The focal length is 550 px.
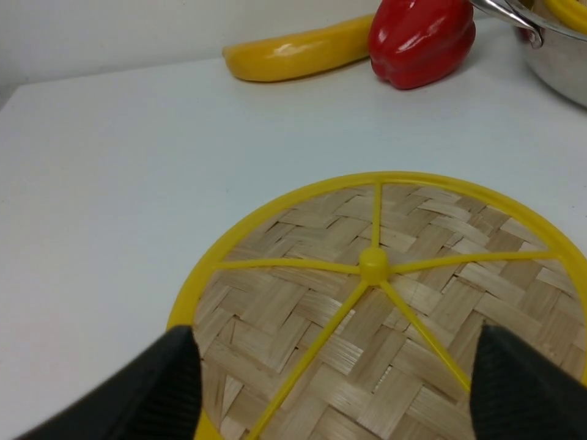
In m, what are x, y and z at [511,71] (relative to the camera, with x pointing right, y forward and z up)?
(0.175, 0.437, 0.120)

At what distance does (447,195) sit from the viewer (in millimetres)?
322

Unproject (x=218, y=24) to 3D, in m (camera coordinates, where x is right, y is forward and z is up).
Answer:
(-0.067, 0.507, 0.176)

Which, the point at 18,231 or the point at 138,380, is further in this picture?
the point at 18,231

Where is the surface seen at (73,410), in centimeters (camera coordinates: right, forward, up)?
(-3.2, 8.4, -2.8)

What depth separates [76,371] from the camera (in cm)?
27.8

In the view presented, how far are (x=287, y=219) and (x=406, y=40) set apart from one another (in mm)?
178

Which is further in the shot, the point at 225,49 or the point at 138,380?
the point at 225,49

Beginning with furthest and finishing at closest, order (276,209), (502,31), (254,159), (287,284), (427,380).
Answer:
1. (502,31)
2. (254,159)
3. (276,209)
4. (287,284)
5. (427,380)

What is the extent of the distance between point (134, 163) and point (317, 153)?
0.134 m

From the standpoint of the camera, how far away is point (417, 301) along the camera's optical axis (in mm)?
255

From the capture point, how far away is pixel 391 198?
32.5cm

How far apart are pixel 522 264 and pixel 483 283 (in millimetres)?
27

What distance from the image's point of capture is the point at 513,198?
1.071 ft

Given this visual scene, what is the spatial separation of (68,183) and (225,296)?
0.178m

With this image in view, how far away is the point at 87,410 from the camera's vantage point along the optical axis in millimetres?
84

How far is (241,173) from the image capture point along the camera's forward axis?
384mm

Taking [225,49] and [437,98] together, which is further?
[225,49]

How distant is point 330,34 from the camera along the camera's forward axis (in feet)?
1.496

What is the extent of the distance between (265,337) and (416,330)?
71 mm

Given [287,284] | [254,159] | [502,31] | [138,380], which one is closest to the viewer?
[138,380]

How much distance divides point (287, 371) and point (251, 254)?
8.4 centimetres

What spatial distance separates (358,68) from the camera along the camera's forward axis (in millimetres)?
475
